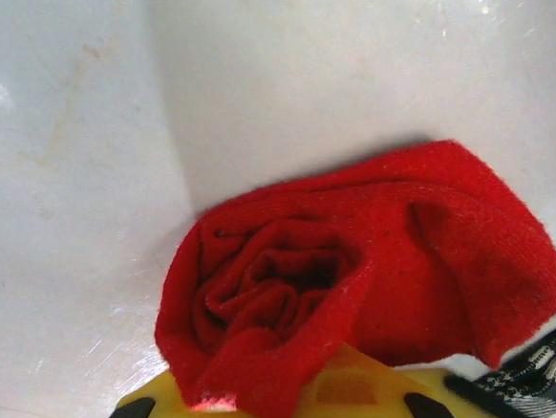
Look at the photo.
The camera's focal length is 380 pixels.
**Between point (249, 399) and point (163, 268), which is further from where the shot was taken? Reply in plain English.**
Depth comparison of point (163, 268) and point (249, 399): the farther is point (163, 268).

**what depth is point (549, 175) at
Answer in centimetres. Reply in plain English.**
Point (549, 175) is at a depth of 10.1 centimeters.

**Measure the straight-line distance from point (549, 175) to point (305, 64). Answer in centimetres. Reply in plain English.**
A string stretched from point (549, 175) to point (305, 64) would measure 7.9 centimeters.

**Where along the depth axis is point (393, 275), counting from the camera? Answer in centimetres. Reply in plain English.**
Relative to the camera, point (393, 275) sits at a depth of 9.2 centimeters.

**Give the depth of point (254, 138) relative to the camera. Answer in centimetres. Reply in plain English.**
The camera sees point (254, 138) at a depth of 7.1 centimeters.

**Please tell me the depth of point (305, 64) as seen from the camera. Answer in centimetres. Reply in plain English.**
In camera coordinates, point (305, 64) has a depth of 6.6 centimeters.

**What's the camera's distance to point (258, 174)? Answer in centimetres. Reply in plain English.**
Along the camera's viewing axis, point (258, 174) is 7.6 centimeters out.

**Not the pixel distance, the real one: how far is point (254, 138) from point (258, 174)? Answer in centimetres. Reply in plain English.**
As the crow flies, point (254, 138) to point (258, 174) is 0.8 centimeters.

